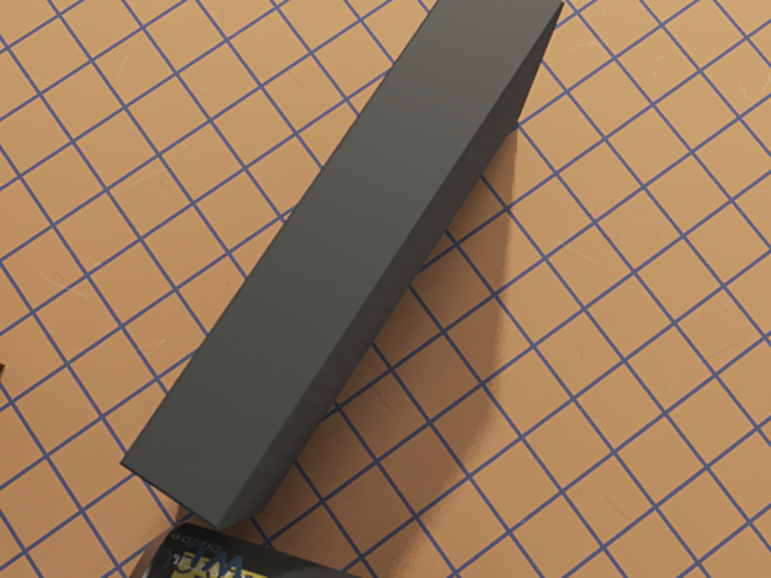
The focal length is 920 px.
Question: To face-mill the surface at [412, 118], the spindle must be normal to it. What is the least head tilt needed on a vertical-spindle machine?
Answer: 0 degrees.

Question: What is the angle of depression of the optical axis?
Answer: 79 degrees.

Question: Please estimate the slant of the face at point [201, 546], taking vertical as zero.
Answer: 22 degrees.

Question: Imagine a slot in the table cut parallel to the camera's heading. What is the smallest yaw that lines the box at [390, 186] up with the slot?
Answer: 32 degrees.

